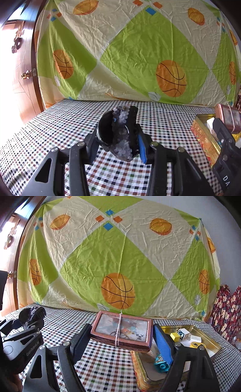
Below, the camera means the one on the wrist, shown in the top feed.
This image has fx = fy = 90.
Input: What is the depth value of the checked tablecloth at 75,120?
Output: Around 29.9 centimeters.
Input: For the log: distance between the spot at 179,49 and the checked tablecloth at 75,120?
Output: Just about 49.5 centimeters.
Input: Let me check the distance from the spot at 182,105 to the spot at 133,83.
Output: Straight line: 27.5 centimeters.
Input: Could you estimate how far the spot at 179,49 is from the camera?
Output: Roughly 27.0 centimeters from the viewpoint.
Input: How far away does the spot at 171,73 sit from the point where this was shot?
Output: Close to 32.0 centimeters.
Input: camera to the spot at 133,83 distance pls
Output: Estimated at 38.7 centimeters.
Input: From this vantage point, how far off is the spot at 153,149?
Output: 6.9 centimeters from the camera.
